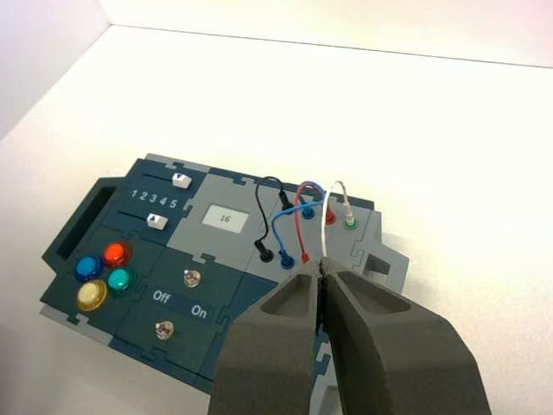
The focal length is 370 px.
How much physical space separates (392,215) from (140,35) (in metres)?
0.69

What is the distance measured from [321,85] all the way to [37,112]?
0.57m

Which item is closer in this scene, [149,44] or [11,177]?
[11,177]

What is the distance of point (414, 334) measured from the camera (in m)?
0.08

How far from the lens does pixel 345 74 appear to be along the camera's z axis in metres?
0.60

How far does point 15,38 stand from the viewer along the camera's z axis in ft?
2.32

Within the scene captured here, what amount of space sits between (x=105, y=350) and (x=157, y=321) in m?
0.14

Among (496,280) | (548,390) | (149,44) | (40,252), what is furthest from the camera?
(149,44)

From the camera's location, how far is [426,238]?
42.0 cm

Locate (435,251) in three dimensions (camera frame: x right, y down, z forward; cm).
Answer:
(18.2, 5.0, 41.0)

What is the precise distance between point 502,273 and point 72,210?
60.0 cm

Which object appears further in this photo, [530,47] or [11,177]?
[11,177]

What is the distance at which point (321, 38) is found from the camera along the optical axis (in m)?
0.64

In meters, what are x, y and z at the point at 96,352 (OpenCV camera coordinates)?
(-0.216, 0.175, 0.451)

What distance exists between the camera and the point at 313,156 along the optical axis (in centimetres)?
52.4

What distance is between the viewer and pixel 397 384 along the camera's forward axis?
2.67 inches

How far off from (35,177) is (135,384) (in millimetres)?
424

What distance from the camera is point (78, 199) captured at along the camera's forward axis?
0.59 metres

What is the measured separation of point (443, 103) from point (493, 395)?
1.240ft

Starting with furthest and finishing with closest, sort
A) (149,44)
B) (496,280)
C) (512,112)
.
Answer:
(149,44) > (512,112) > (496,280)

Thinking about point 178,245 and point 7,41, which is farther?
point 7,41

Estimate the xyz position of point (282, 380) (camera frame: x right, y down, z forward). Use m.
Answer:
(0.001, 0.033, 0.069)

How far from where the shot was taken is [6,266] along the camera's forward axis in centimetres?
55.7
